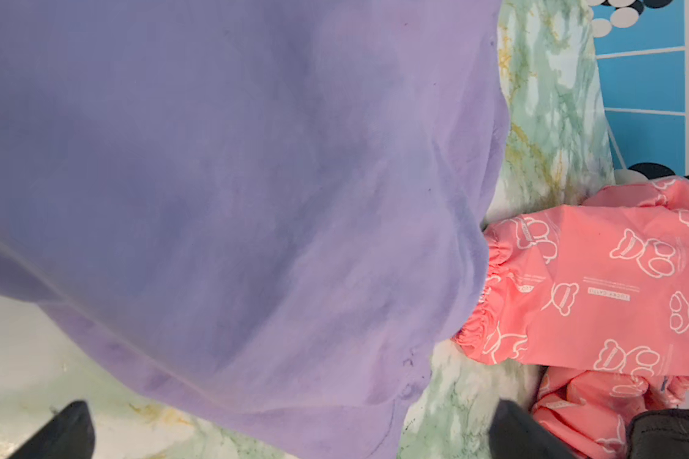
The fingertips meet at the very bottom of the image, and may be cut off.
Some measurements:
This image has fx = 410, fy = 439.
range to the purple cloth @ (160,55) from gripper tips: 87mm.
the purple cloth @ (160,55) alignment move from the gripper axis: 30mm to the left, 70mm up.
